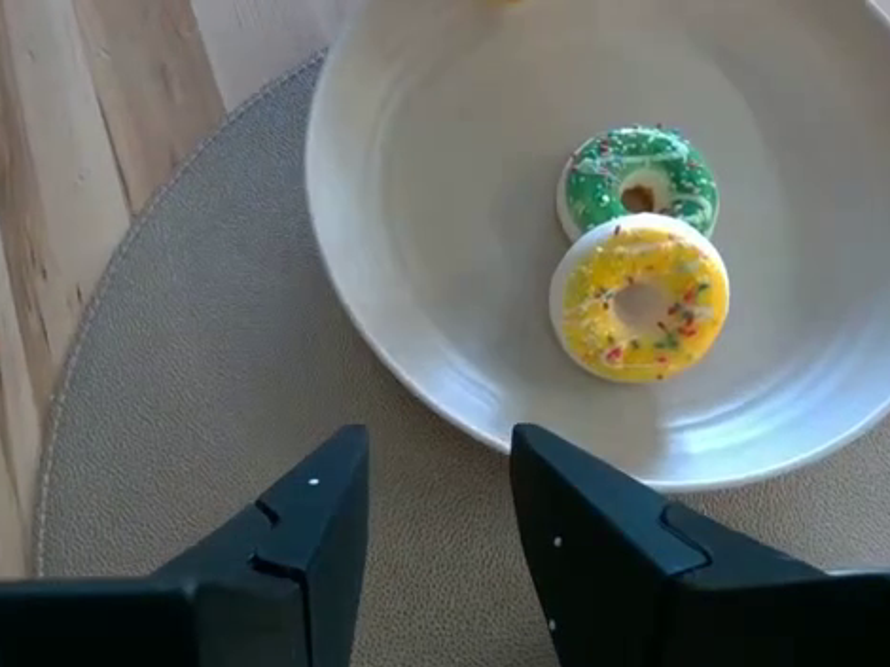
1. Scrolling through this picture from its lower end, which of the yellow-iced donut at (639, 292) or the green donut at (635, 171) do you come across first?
The yellow-iced donut
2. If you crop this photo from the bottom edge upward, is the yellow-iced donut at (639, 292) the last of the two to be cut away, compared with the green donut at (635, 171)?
No
